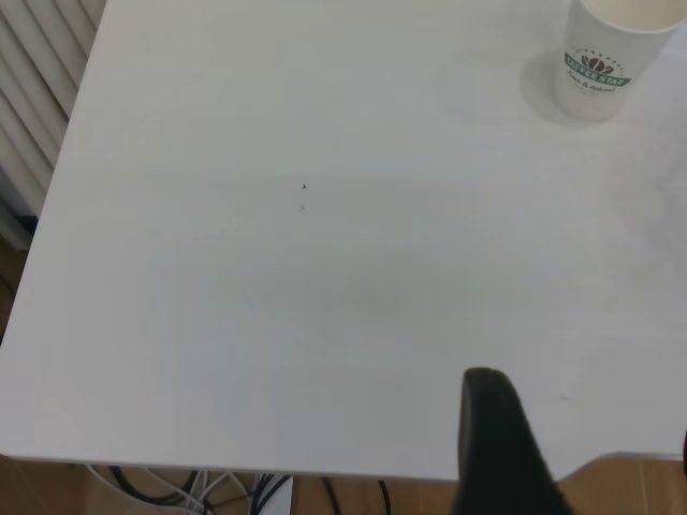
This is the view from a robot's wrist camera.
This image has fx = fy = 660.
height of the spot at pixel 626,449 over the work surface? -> It's 0 millimeters up.
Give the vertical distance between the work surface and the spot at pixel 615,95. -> It's 40 millimeters up.
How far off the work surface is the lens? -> It's 485 millimeters up.
